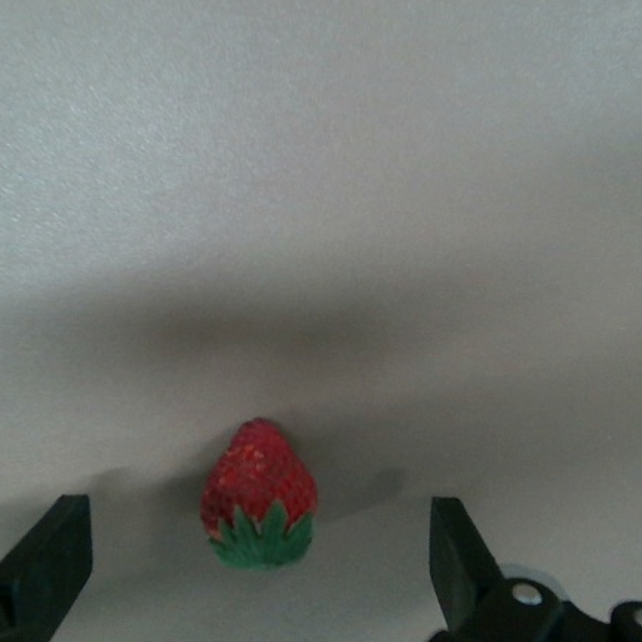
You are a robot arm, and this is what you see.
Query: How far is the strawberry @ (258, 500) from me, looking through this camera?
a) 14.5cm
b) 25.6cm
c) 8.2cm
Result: a) 14.5cm
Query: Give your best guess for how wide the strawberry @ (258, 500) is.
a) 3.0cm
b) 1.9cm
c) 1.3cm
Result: a) 3.0cm
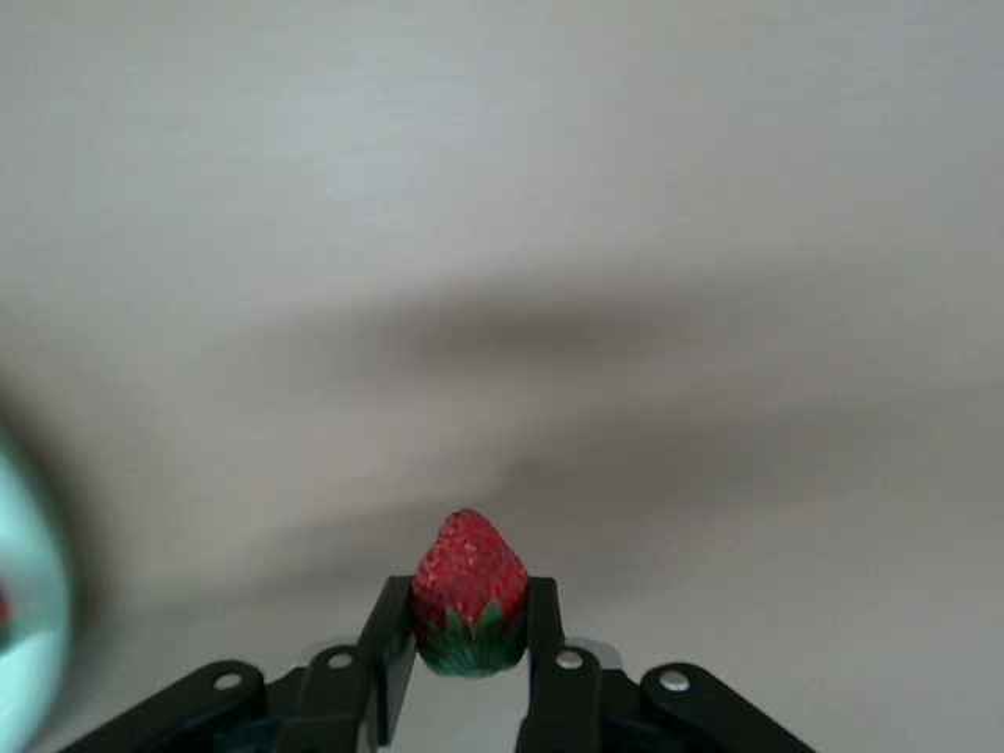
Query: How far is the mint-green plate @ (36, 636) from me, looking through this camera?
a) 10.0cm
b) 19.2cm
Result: b) 19.2cm
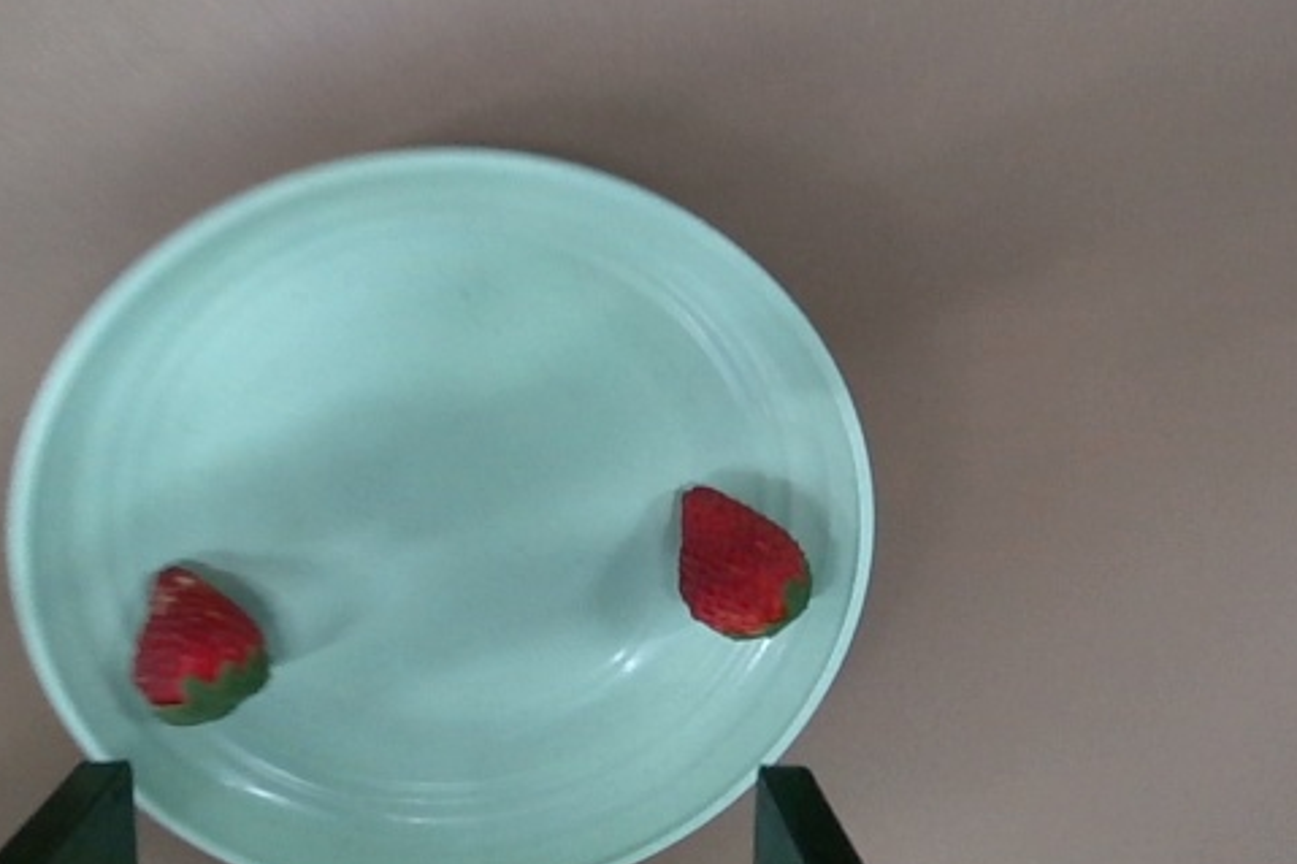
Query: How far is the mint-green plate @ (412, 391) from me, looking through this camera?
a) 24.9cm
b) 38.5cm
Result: a) 24.9cm
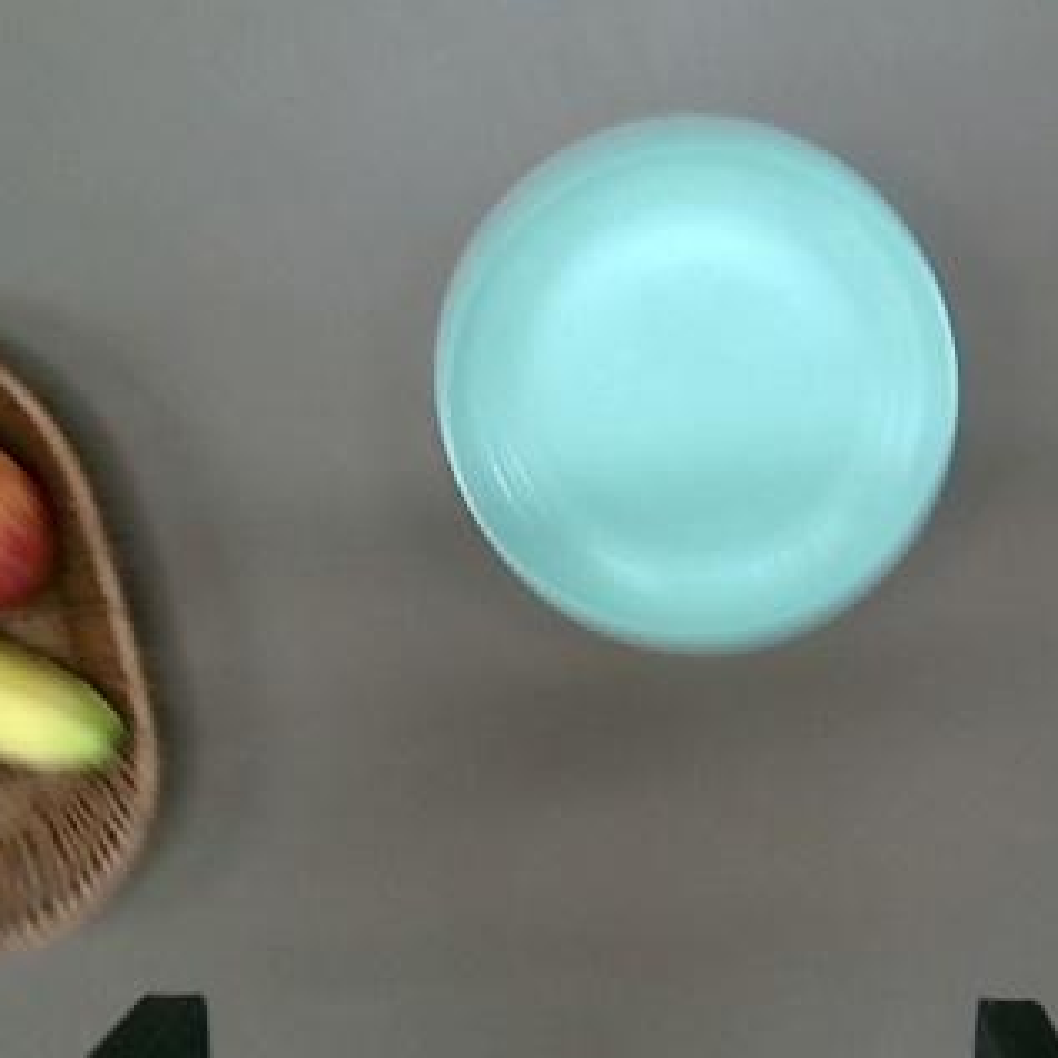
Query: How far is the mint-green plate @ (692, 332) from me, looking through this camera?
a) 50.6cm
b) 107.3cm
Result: a) 50.6cm
